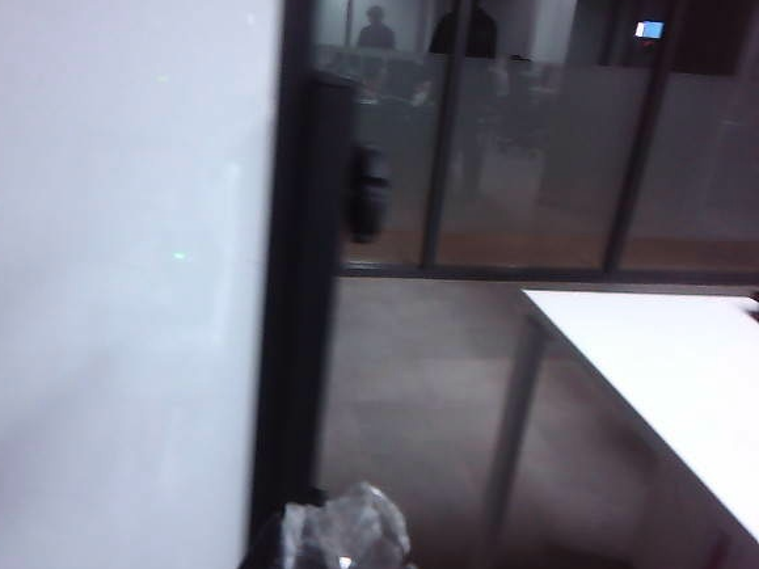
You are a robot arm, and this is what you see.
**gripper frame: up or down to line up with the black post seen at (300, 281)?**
Down

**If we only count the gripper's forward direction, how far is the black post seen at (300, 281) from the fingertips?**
Approx. 19.0 centimetres

